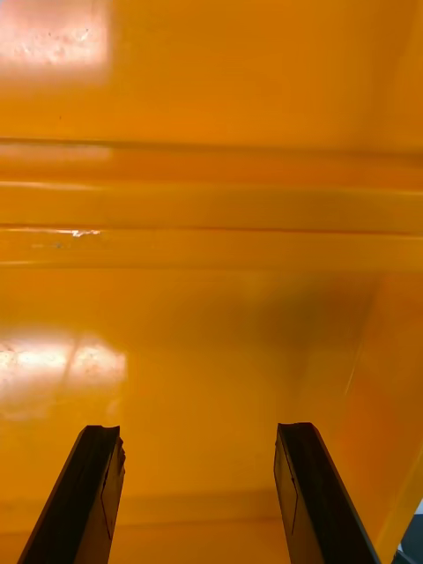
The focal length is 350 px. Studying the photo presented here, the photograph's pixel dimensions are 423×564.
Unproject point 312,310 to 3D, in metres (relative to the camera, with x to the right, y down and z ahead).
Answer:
(0.066, 0.022, 0.208)

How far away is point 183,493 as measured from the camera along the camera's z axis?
0.28 meters

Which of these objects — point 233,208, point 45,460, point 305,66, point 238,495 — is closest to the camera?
point 233,208

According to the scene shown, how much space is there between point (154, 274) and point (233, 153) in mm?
74

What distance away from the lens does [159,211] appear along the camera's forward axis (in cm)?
11.4

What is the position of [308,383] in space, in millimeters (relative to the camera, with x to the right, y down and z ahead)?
(72, 75, 235)

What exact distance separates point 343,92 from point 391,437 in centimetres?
19.1

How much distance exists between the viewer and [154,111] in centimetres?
15.5

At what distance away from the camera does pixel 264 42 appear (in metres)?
0.15

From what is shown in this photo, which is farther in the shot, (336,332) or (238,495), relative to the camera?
(238,495)

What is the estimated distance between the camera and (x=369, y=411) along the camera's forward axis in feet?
0.72

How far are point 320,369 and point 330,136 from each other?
0.479 ft

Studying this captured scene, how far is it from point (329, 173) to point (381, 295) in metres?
0.08

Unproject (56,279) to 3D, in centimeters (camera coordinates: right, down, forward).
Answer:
(-7.8, 0.3, 18.5)

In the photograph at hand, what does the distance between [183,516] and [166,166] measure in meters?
0.29

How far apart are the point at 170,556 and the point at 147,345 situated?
200 mm

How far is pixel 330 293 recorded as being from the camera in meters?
0.20

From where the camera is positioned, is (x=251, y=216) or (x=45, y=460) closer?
(x=251, y=216)

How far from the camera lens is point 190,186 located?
111 mm

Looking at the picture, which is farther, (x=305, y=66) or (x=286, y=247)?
(x=305, y=66)

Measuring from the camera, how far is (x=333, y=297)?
205 mm

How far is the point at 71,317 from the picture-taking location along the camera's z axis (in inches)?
7.73

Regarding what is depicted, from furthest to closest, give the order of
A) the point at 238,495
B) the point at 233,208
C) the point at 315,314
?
1. the point at 238,495
2. the point at 315,314
3. the point at 233,208
